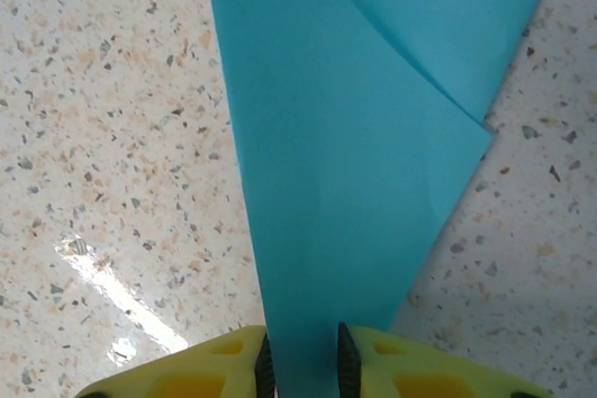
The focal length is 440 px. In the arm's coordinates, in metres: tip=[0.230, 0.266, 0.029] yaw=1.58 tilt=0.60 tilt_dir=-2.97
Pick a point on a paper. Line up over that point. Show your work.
Paper: pixel (358, 152)
Where the gripper would land: (315, 330)
Offset right in the picture: about 0.012 m
Offset up in the picture: about 0.045 m
Picture right, in the arm's axes = (cos(yaw), sin(yaw)) = (cos(1.58), sin(1.58)) = (-0.009, 1.000)
Picture up, in the arm's axes = (-sin(yaw), cos(yaw)) = (-1.000, -0.009)
Move = offset right * picture right + offset up * picture up = 0.012 * (-0.009, 1.000) + 0.045 * (-1.000, -0.009) = (-0.045, 0.012) m
Target = tip + move = (0.230, 0.266) + (-0.045, 0.012) = (0.185, 0.278) m
Distance to move = sqrt((-0.045)^2 + 0.012^2) = 0.047 m
Lined up before the move (within 0.02 m)? 0.047 >= 0.02, so no
